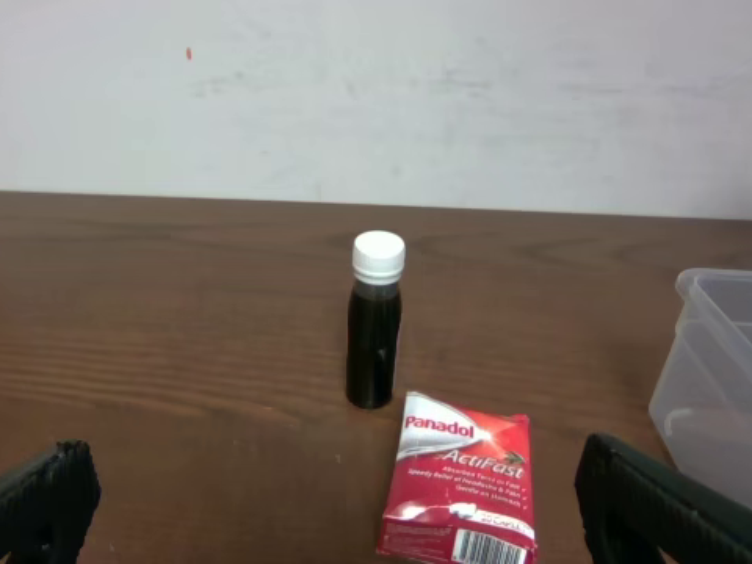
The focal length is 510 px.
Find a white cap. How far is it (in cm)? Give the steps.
Location: (378, 248)
Edge pixels: (379, 231), (379, 284)
Span in the image = 284 - 231 = 53 px
True span: about 3.2 cm
Depth = focal length * true span / span in the image = 510 * 3.2 / 53 = 30.8 cm
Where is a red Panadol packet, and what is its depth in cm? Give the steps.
Location: (458, 514)
Edge pixels: (393, 471), (531, 498)
Span in the image = sqrt((531 - 393)^2 + (498 - 471)^2) = 141 px
True span: about 6.6 cm
Depth = focal length * true span / span in the image = 510 * 6.6 / 141 = 23.9 cm
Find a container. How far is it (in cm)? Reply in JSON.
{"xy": [737, 400], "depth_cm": 24.1}
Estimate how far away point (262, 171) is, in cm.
60.3
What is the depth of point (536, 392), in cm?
34.6
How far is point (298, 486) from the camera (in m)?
0.284
